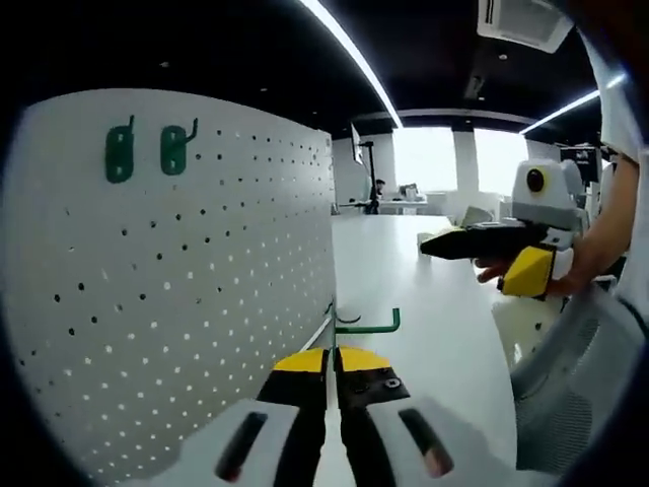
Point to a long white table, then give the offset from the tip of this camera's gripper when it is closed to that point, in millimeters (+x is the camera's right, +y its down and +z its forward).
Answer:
[426,325], offset (200, 103, 253)

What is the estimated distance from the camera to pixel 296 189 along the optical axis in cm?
30.5

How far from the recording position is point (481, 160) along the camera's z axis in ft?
13.573

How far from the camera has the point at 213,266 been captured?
0.612 feet

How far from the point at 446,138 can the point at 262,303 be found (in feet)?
19.295

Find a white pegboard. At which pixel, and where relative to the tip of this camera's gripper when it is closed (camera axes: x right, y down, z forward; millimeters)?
[194,294], offset (-119, -8, 41)

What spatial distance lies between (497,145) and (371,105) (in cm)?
350.1

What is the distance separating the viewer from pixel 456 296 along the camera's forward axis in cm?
45.6

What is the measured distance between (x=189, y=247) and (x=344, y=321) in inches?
13.55

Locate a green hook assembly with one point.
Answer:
(371, 330)

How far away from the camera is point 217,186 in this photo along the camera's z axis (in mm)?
182

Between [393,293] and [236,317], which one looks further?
[393,293]

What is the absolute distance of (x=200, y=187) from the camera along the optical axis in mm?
165

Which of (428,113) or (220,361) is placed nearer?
(220,361)

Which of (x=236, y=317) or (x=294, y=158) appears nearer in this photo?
(x=236, y=317)

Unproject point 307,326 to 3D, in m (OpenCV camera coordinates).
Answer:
(-0.035, 0.136, 0.357)

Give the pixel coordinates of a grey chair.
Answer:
(583, 375)

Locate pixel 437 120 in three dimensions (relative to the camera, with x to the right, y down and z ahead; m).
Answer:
(2.783, -3.231, 4.203)

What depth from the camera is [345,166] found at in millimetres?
5079

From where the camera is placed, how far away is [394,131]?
15.620 feet

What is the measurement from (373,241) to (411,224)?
54.1 centimetres
